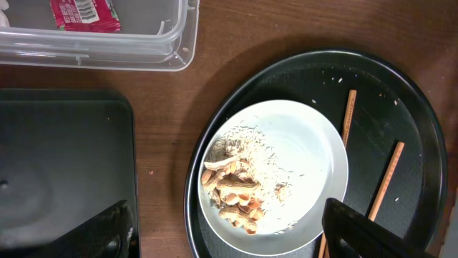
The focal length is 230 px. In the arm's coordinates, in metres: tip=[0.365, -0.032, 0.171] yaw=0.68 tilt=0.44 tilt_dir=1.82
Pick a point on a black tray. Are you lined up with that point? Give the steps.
Black tray: at (393, 115)
Where the gripper would land: (200, 151)
Offset right in the picture ~ 0.267 m
Offset up in the picture ~ 0.042 m
Picture right, in the arm's axes = (cos(yaw), sin(yaw)) = (cos(0.68), sin(0.68)) = (0.778, 0.629)
Picture up, in the arm's axes = (-sin(yaw), cos(yaw)) = (-0.629, 0.778)
Move = offset right * picture right + offset up * picture up = 0.267 * (0.778, 0.629) + 0.042 * (-0.629, 0.778) = (0.181, 0.201) m
Target = tip + move = (0.365, -0.032) + (0.181, 0.201) = (0.546, 0.169) m
Distance to move = sqrt(0.181**2 + 0.201**2) = 0.270 m
Lined up (within 0.02 m)? 0.270 >= 0.02, so no
